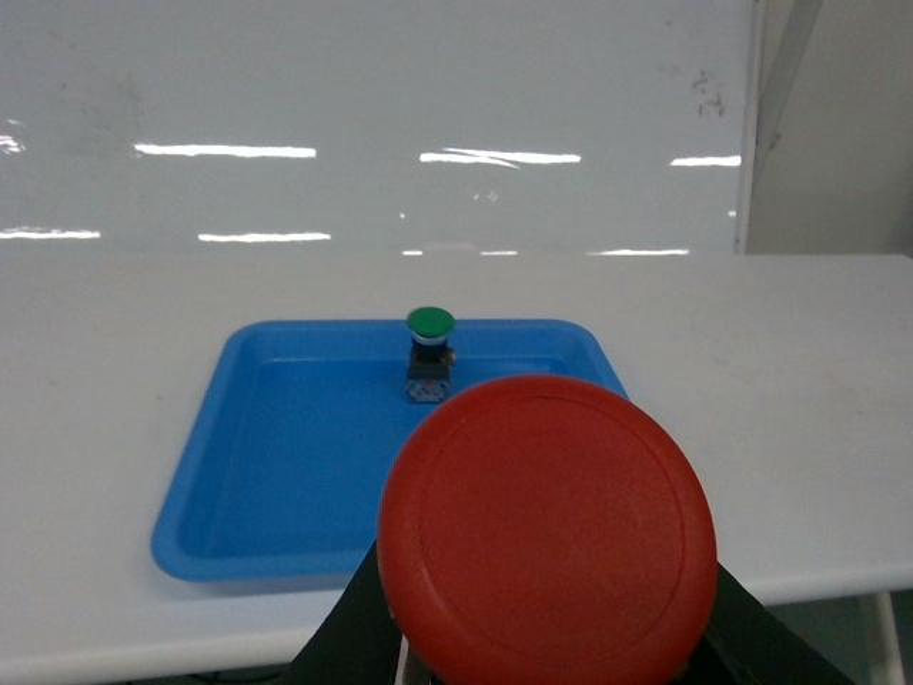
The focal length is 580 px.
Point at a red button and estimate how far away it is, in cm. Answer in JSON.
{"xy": [547, 548], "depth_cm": 6.3}
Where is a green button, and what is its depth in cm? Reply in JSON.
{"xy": [430, 321], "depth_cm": 44.7}
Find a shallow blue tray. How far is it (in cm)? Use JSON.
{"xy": [305, 420], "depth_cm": 45.4}
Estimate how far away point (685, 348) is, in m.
0.596
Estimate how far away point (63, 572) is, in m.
0.340
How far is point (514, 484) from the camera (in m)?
0.065
